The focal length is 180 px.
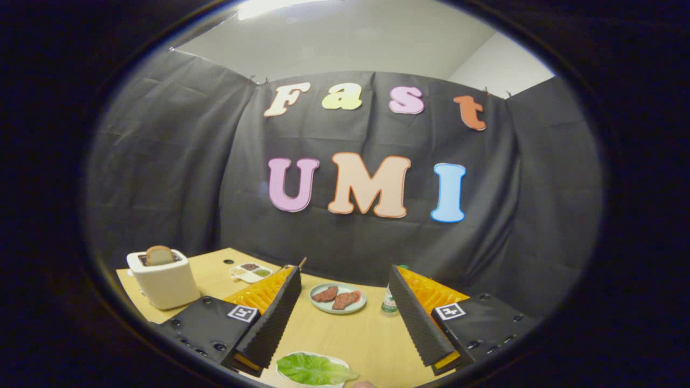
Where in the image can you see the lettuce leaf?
[315,368]

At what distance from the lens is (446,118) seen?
76.1 cm

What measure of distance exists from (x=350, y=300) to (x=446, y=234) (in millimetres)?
556

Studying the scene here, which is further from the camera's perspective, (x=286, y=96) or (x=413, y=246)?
(x=286, y=96)

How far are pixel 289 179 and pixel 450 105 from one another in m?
1.03

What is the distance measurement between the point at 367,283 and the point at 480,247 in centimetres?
63.3

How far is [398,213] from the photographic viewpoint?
78.0 centimetres

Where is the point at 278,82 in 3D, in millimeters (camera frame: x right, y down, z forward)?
(-513, -980, 909)

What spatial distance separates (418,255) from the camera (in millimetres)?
763

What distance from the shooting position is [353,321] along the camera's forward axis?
421 mm

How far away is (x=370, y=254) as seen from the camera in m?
0.79

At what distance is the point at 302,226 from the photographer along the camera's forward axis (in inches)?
32.84

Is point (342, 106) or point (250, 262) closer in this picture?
point (250, 262)

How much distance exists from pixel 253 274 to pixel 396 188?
29.47 inches

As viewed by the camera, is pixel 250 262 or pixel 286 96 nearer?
pixel 250 262

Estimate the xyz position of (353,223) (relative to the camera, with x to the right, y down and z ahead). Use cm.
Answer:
(1.8, 11.7, 80.4)

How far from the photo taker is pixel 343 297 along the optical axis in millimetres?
540

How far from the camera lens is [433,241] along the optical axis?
2.484 ft
